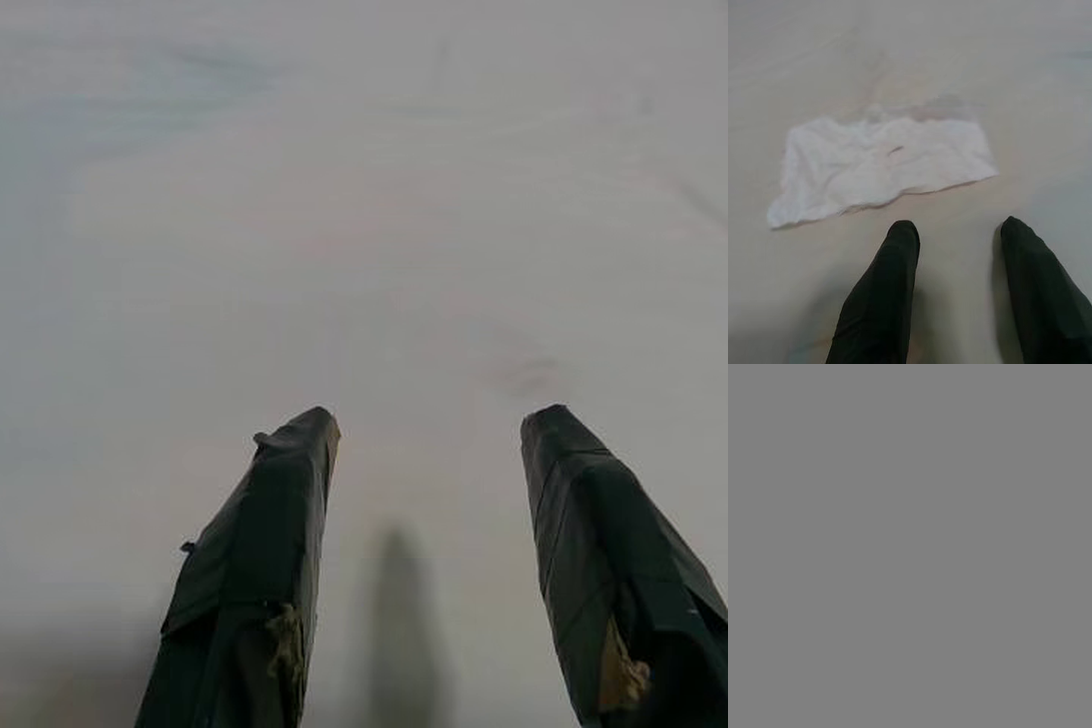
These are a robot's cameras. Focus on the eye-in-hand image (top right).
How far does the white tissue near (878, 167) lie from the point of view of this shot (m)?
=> I'd estimate 0.120m.
